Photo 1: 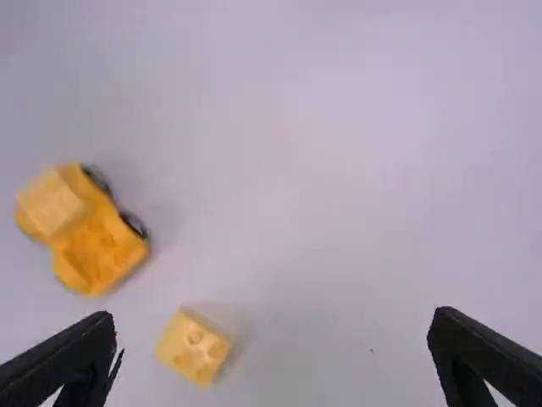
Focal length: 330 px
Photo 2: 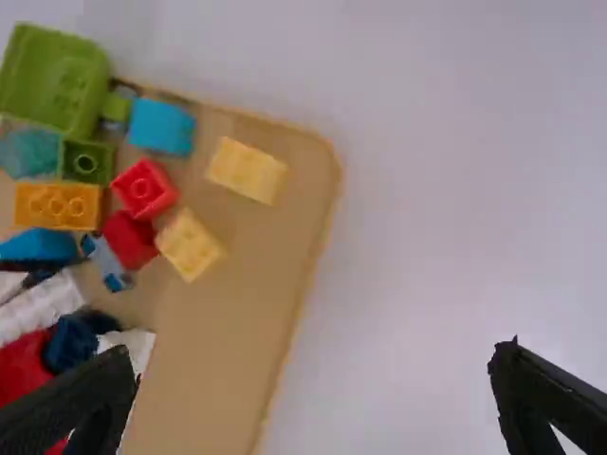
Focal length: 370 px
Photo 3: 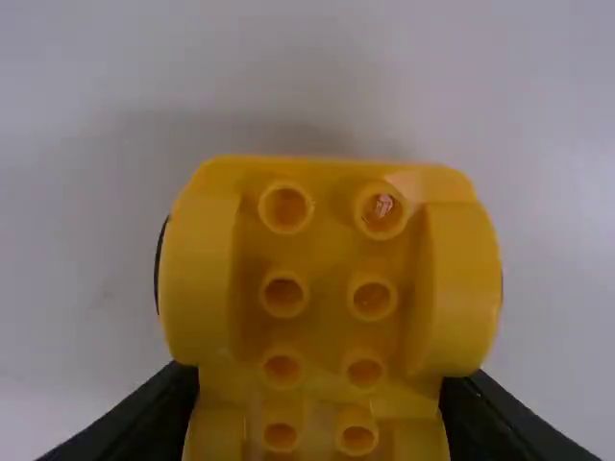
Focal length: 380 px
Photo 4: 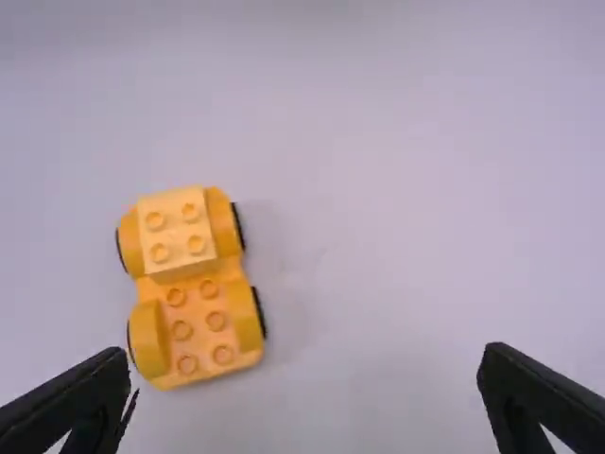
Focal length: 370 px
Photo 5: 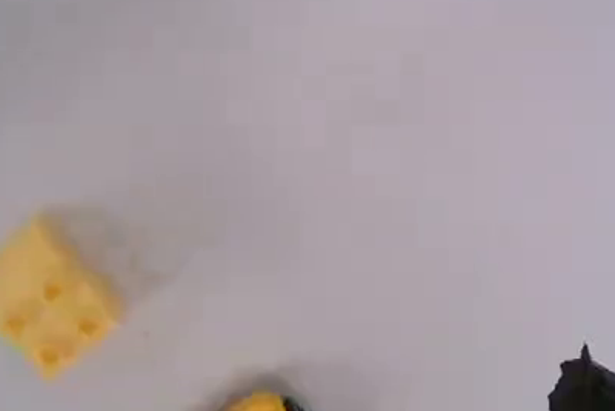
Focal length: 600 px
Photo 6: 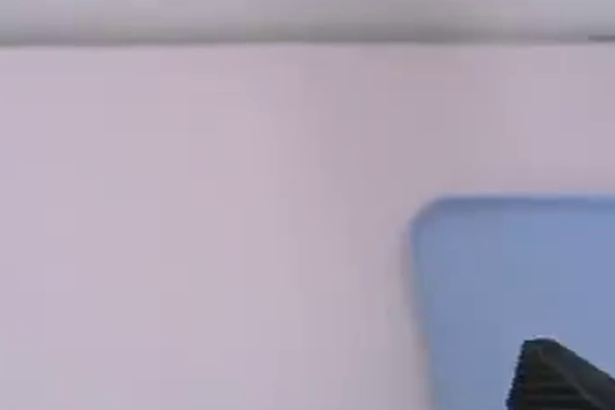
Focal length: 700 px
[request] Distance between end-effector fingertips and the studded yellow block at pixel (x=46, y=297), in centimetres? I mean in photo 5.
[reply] approximately 12.6 centimeters
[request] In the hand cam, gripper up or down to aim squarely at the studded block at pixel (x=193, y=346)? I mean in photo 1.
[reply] down
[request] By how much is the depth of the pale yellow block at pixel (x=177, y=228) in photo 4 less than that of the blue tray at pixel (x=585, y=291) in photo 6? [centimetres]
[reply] 25.1 centimeters
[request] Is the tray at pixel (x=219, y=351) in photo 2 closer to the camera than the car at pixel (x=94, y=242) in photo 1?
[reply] no
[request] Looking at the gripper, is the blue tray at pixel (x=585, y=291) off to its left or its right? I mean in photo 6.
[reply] right
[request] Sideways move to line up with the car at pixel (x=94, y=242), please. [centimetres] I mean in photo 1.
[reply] 12.5 centimeters to the left
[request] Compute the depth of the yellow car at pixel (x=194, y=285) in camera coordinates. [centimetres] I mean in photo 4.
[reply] approximately 17.8 centimeters
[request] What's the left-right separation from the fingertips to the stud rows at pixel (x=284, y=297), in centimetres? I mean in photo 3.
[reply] 0.6 centimeters to the left
